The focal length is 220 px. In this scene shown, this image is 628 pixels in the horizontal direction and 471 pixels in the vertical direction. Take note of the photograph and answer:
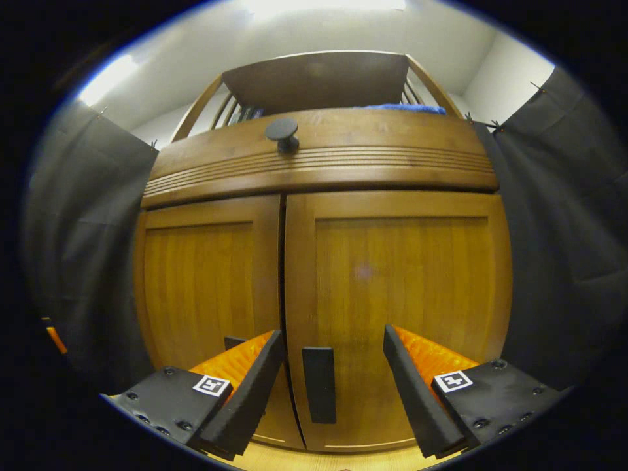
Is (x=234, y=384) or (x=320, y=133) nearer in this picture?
(x=234, y=384)

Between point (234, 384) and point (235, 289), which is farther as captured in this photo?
point (235, 289)

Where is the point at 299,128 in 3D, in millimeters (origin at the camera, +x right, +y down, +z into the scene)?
(-20, -152, 231)

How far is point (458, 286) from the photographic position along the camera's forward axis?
0.168 m

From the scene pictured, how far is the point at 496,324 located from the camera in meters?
0.146

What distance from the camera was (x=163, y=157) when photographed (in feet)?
0.905

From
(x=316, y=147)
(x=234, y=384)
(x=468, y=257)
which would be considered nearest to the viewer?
(x=234, y=384)

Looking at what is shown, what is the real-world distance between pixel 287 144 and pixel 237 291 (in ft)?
0.609

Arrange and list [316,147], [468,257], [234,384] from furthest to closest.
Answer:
[316,147]
[468,257]
[234,384]

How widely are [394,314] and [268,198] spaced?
18.3cm

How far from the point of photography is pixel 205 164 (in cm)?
24.2

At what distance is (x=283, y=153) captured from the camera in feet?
0.728

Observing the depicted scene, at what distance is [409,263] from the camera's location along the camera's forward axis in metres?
0.180

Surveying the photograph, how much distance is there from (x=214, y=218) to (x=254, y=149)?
0.107m

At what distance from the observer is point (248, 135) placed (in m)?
0.243

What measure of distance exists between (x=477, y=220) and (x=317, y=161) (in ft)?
0.626

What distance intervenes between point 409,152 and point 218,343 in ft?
1.088

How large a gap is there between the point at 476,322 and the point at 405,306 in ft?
0.307

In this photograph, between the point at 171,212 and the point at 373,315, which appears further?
the point at 171,212

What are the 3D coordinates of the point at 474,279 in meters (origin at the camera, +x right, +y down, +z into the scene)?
(0.165, 0.051, 0.165)

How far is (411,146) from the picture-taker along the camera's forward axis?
202 mm

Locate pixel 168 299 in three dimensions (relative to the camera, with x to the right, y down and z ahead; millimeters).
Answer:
(-196, 93, 216)

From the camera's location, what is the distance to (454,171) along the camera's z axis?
187 millimetres
